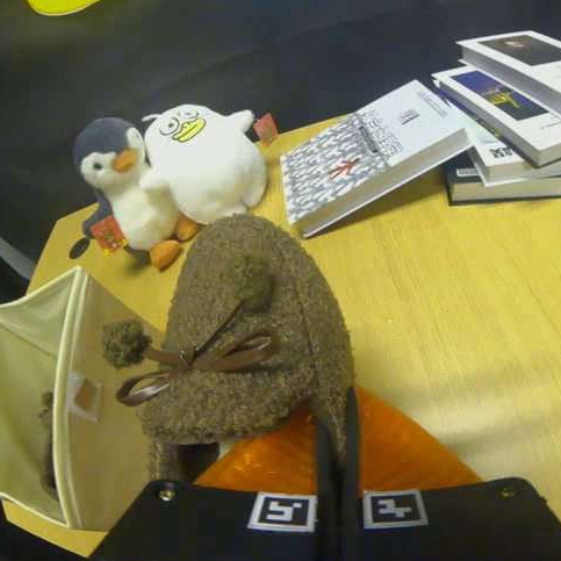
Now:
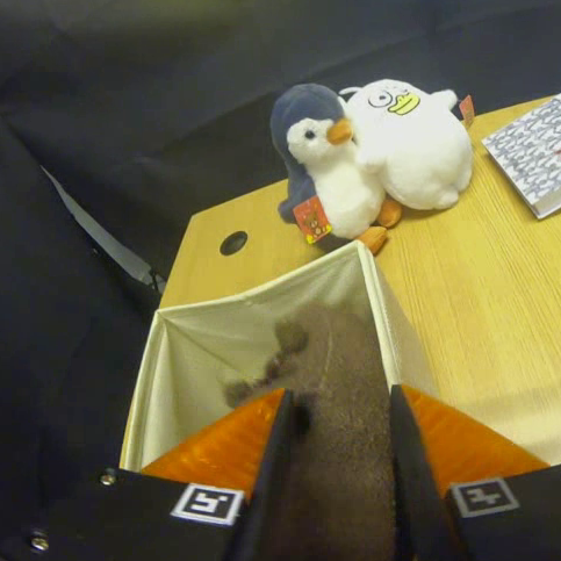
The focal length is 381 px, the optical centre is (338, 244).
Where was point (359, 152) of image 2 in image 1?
[145, 176]
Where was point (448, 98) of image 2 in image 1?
[245, 118]
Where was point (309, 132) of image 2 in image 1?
[97, 164]
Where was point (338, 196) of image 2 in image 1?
[130, 215]
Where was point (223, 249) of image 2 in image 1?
[71, 253]
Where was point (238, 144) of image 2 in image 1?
hidden
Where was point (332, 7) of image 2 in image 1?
[174, 26]
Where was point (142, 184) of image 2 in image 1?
[19, 190]
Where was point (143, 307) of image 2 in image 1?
hidden
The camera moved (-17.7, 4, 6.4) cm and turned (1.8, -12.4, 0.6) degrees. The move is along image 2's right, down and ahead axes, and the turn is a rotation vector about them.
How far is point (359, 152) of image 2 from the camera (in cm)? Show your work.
Same point in image 1: (145, 176)
Lens distortion: too large to triangulate
Estimated depth ≈ 43.0 cm
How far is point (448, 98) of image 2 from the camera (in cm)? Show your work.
Same point in image 1: (245, 118)
Lens distortion: too large to triangulate
Estimated depth ≈ 47.4 cm
